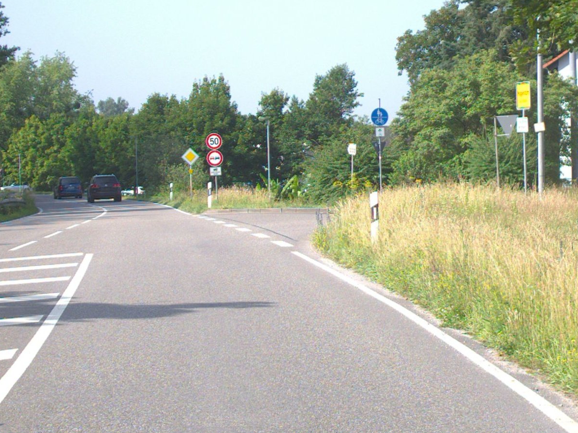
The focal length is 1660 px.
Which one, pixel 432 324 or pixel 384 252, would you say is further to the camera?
pixel 384 252

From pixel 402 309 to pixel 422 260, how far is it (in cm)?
418

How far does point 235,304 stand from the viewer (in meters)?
16.4

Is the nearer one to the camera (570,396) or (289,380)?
(570,396)

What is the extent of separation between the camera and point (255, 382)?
424 inches

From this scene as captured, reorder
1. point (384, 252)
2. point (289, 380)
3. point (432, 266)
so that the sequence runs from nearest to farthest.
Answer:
point (289, 380) → point (432, 266) → point (384, 252)

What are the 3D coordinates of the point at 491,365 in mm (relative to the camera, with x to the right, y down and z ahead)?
(1446, 1055, 11819)

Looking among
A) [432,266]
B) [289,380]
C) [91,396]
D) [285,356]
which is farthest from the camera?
[432,266]

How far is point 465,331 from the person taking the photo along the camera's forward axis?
14.1m

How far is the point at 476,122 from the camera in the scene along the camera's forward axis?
63723mm

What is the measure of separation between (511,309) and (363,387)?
3.52m

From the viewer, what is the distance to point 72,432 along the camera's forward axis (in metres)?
8.82

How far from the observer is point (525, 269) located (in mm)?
14663

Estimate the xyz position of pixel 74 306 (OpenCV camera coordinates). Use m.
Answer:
(-2.09, 0.87, 16.20)

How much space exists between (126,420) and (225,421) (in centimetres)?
55

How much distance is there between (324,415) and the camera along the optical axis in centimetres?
957

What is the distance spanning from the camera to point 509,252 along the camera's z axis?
1512cm

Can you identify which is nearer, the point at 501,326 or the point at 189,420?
the point at 189,420

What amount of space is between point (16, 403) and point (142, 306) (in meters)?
6.25

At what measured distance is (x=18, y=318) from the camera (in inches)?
587

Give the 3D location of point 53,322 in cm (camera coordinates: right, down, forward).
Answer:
(-205, 92, 1448)

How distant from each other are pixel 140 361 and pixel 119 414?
2.28m

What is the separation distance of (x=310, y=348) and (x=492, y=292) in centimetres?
300
